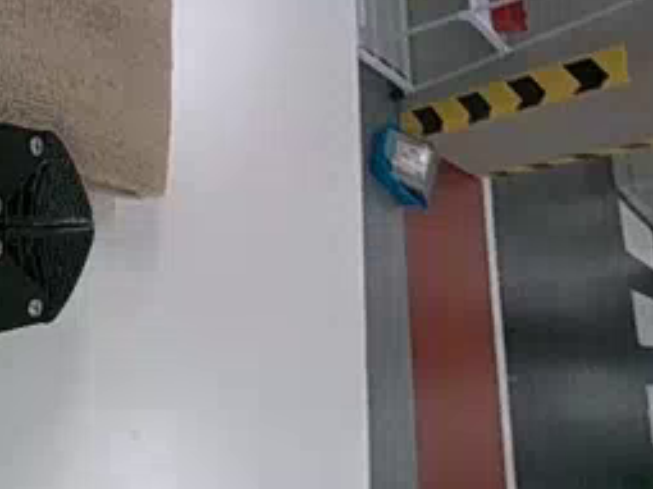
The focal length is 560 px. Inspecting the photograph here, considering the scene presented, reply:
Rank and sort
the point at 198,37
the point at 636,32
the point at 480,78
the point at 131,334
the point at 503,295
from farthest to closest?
1. the point at 503,295
2. the point at 480,78
3. the point at 636,32
4. the point at 198,37
5. the point at 131,334

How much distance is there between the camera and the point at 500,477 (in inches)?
117.48

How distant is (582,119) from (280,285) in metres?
2.20

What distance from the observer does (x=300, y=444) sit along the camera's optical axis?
0.37m

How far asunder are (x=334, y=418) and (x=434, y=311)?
224.9cm

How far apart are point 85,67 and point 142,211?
7.9 cm

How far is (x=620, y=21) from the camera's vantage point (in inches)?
70.67

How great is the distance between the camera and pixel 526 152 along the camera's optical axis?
101.89 inches

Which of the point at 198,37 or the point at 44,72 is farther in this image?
the point at 198,37

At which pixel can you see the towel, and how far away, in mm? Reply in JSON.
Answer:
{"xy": [21, 34], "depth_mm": 215}

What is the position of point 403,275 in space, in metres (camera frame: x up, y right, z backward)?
(-0.126, 0.312, -2.364)

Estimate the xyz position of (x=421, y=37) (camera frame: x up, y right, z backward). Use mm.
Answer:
(823, 369, -2208)

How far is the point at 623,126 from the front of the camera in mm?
2325

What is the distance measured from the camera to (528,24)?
195.7cm

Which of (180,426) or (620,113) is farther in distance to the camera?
(620,113)

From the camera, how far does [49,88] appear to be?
0.735ft

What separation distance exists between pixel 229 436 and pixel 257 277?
97mm

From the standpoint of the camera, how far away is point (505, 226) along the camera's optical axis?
11.806 ft
